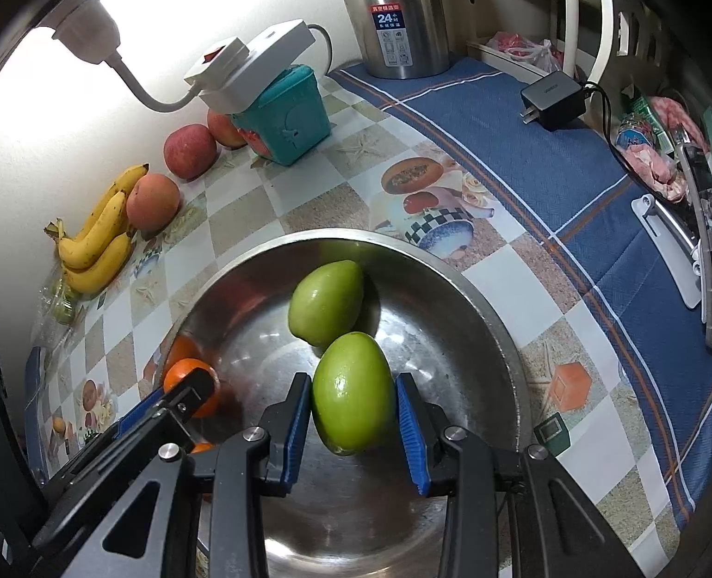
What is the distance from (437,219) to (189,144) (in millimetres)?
305

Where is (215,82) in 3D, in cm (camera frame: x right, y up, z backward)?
(-10.5, 16.2, -15.5)

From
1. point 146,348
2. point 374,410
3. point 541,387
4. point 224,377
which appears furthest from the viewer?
point 146,348

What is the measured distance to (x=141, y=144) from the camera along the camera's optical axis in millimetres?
292

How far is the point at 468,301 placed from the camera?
0.133 m

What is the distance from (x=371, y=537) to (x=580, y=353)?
0.560ft

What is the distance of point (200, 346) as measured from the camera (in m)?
0.184

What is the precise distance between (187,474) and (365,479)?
0.114 metres

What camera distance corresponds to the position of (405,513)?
0.402 feet

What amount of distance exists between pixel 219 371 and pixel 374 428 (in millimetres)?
139

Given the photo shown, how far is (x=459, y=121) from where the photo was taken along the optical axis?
239 mm

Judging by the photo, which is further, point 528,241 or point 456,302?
point 528,241

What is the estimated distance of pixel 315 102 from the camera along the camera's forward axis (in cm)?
23.1

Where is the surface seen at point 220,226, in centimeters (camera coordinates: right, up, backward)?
(-13.1, 6.3, -25.0)

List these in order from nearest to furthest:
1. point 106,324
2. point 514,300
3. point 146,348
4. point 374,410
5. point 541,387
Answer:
1. point 374,410
2. point 541,387
3. point 514,300
4. point 146,348
5. point 106,324

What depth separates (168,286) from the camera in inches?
9.44

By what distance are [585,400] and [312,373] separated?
17.6 centimetres

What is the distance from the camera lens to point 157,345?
0.215 meters

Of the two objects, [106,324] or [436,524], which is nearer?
[436,524]

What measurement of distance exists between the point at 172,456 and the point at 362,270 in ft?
0.453

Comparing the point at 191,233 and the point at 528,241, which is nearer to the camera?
the point at 528,241

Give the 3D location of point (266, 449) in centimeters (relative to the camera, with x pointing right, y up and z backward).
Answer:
(-2.6, -4.6, -7.0)

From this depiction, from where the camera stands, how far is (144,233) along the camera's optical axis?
303 mm
